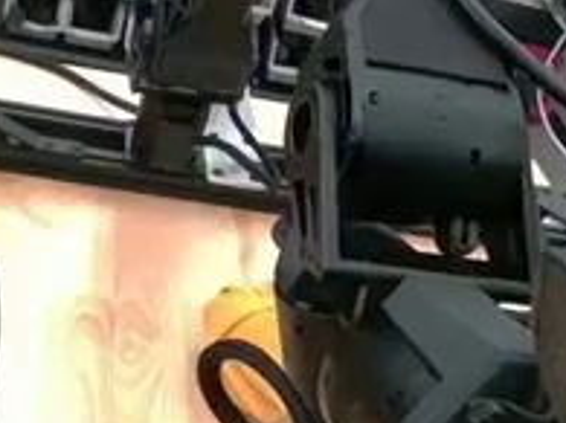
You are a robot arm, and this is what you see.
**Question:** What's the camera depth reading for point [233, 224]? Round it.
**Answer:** 74 centimetres

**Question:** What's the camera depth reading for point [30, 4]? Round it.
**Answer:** 235 centimetres

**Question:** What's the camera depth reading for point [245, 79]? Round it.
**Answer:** 68 centimetres

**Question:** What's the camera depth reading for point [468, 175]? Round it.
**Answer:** 31 centimetres

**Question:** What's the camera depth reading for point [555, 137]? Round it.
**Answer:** 293 centimetres

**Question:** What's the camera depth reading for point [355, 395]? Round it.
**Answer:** 28 centimetres

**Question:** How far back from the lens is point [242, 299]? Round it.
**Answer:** 59 centimetres

